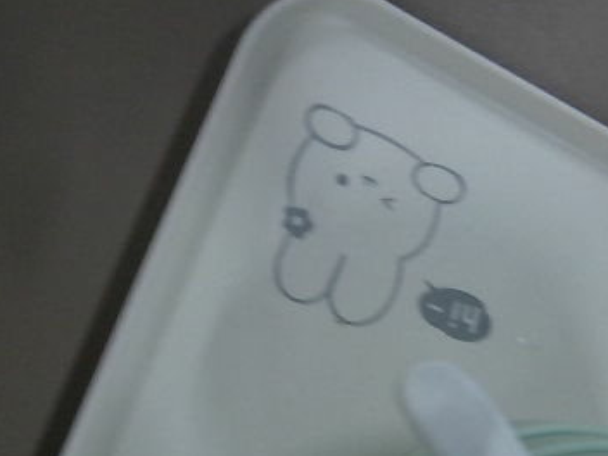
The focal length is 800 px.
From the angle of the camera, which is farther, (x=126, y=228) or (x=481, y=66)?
(x=481, y=66)

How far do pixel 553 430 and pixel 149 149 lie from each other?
0.148 metres

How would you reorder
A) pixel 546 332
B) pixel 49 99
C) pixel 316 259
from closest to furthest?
1. pixel 49 99
2. pixel 316 259
3. pixel 546 332

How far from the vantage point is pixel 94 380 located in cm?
24.5

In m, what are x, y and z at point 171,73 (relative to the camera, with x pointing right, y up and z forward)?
(-0.041, 0.048, 0.249)

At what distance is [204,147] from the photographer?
251mm

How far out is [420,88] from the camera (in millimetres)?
267

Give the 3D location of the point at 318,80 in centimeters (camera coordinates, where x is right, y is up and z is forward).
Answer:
(0.5, 4.7, 25.6)

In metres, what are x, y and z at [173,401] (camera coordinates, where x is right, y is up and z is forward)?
(-0.041, -0.055, 0.251)

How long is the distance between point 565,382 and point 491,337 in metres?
0.034

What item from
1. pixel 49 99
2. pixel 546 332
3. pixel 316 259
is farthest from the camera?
pixel 546 332

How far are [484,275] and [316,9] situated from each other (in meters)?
0.106

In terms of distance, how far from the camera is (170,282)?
9.84 inches

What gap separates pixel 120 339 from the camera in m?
0.246

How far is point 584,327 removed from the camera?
0.943 ft

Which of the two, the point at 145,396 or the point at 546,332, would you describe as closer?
the point at 145,396

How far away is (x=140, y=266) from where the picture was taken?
248 mm

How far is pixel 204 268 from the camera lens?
25.2 centimetres

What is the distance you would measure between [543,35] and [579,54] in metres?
0.016

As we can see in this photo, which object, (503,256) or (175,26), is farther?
(503,256)

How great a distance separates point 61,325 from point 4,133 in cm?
6.0

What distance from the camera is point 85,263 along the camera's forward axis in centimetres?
24.4

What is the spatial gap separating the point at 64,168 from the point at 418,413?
126mm
